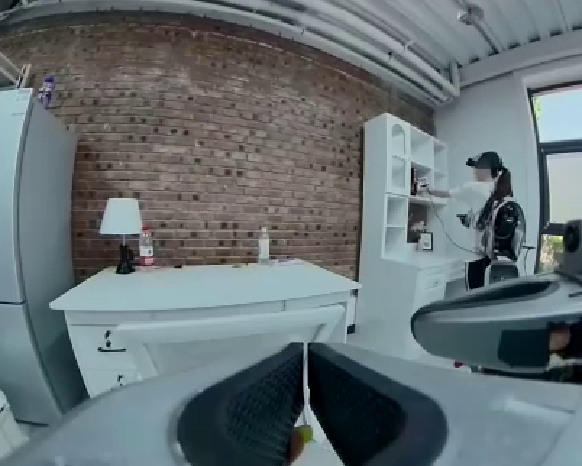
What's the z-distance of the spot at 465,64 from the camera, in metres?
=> Depth: 1.674 metres.
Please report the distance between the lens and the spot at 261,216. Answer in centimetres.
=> 150.9 centimetres or so.
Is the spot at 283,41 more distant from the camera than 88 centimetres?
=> yes
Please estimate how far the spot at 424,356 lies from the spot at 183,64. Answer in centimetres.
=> Around 277.9 centimetres.
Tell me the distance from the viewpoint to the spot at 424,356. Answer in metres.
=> 1.392 metres from the camera.
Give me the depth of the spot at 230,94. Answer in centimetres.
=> I'd say 135.4 centimetres.
